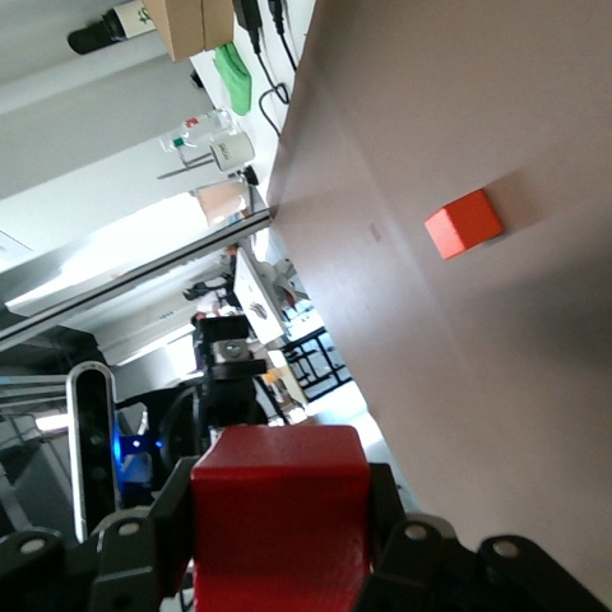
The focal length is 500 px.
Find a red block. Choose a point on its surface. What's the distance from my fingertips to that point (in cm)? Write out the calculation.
Where the fingertips would meet: pixel (289, 487), depth: about 16.4 cm
Red block: pixel (467, 222), depth: about 48.8 cm
Forward = object depth - fingertip depth = 48.8 - 16.4 = 32.4 cm
Right of the fingertips: about 15.5 cm
Down from the fingertips: about -14.5 cm
Total distance = sqrt(forward^2 + right^2 + down^2) = sqrt(32.4^2 + 15.5^2 + (-14.5)^2) = 38.7 cm
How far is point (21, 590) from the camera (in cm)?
9.7
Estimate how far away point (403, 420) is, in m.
1.164
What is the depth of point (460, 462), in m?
0.936
